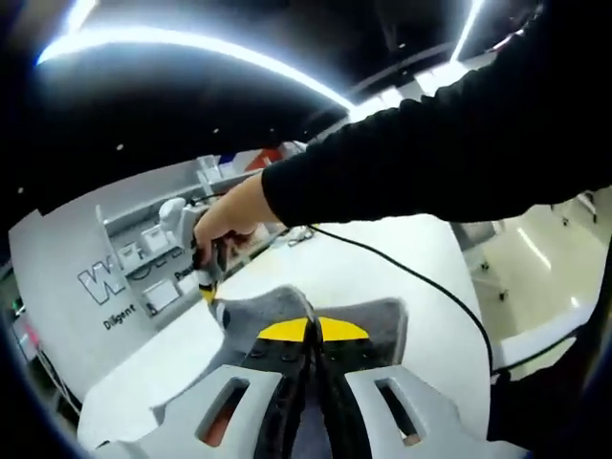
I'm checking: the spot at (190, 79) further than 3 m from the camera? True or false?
false
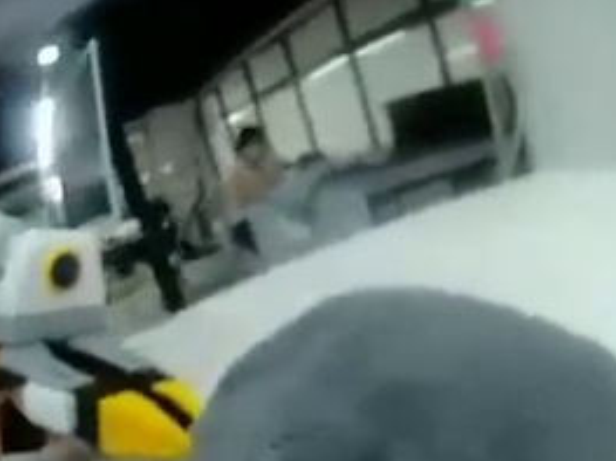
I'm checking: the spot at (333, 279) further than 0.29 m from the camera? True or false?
true
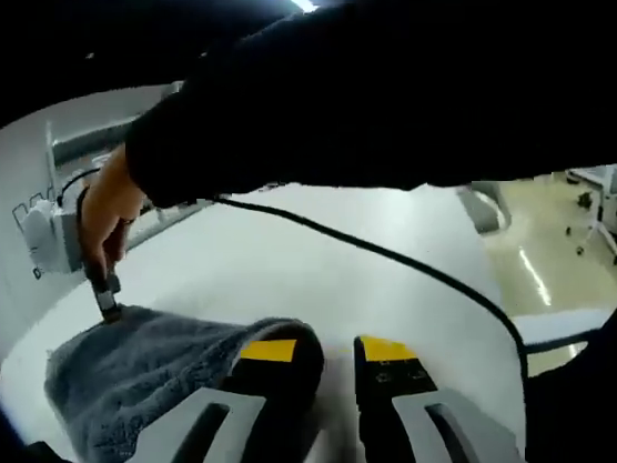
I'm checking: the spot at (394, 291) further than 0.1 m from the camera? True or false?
true
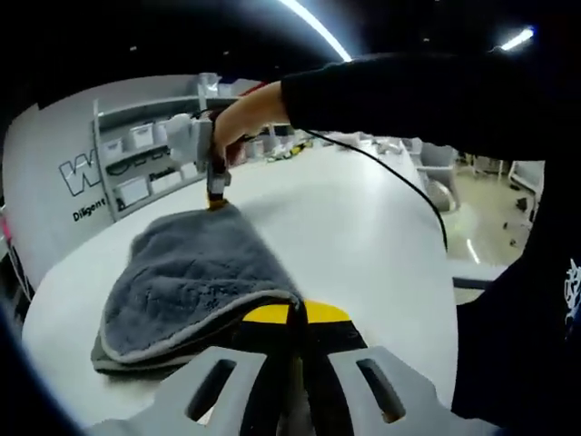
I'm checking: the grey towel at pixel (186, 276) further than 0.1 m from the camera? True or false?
true
